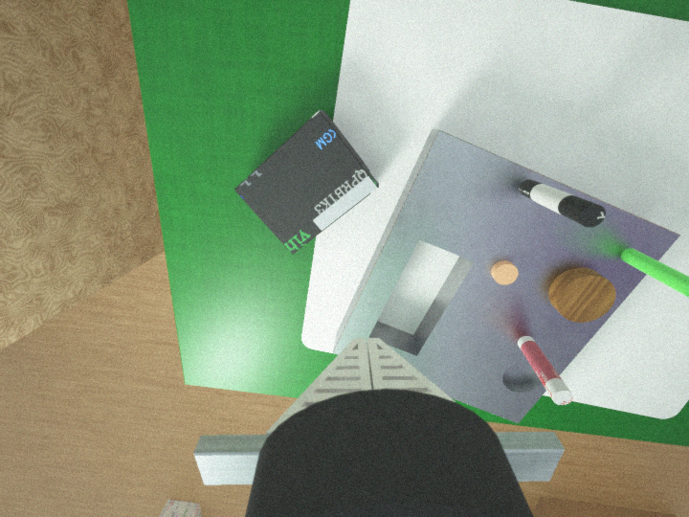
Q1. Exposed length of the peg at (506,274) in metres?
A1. 0.006

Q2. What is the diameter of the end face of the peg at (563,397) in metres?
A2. 0.012

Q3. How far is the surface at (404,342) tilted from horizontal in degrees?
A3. 90

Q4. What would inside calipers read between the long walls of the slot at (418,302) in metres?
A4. 0.043

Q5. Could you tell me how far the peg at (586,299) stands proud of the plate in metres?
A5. 0.013

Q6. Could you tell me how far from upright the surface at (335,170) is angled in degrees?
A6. 90

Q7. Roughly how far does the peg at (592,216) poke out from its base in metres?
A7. 0.070

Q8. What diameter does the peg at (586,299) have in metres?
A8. 0.036

